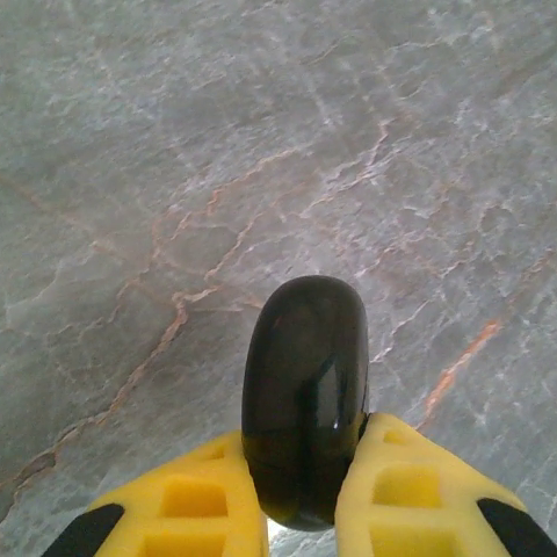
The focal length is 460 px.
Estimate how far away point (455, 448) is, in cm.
18.1
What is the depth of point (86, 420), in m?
0.128
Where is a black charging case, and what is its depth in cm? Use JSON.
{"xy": [303, 371], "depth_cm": 7.4}
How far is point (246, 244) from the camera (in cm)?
15.3
